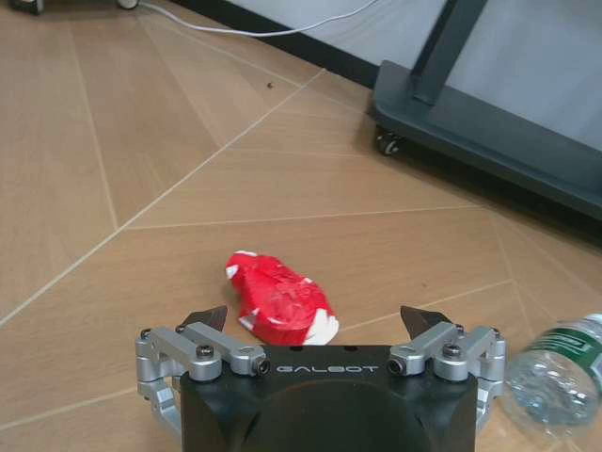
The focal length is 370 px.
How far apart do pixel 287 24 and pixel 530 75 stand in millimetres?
606

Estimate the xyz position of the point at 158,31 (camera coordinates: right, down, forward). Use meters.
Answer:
(-0.285, -0.409, 0.757)

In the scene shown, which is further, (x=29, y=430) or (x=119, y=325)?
(x=119, y=325)

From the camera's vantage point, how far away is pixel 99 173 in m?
0.348

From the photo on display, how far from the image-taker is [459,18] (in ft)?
1.928

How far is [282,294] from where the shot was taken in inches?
10.09

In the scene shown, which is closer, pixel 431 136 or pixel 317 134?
pixel 431 136

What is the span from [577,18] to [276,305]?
96.4cm

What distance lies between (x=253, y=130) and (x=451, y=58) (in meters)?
0.357

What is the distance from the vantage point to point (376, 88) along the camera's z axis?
0.622m

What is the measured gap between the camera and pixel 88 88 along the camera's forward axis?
46.9 centimetres

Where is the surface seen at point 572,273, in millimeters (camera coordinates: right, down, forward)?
(394, 63, 521)

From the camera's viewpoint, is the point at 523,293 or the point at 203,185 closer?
the point at 203,185

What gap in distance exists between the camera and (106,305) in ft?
0.809

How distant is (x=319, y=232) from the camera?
396mm

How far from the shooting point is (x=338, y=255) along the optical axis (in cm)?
37.4

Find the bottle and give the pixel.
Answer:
[555,381]

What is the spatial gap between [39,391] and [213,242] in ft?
0.541

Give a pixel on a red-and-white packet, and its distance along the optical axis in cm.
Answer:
[280, 308], 25.2 cm
